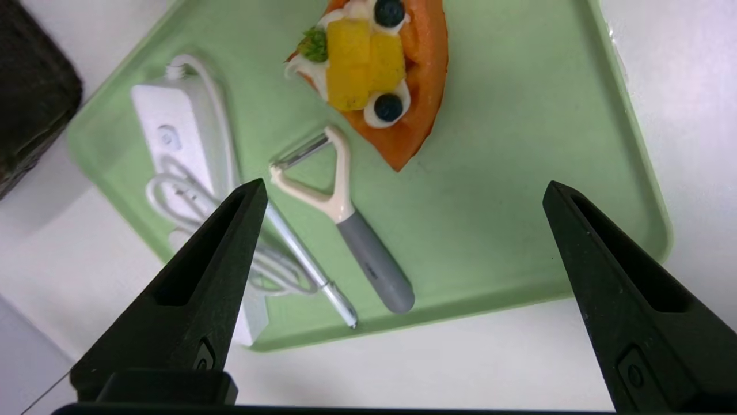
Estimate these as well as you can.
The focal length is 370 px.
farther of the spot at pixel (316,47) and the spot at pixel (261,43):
the spot at pixel (261,43)
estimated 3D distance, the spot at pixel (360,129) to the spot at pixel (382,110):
0.03 m
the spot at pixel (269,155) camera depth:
0.27 m
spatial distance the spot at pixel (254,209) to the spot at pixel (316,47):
0.10 m
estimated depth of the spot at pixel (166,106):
0.23 m
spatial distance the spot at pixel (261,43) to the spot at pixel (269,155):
0.07 m
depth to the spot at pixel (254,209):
0.11 m
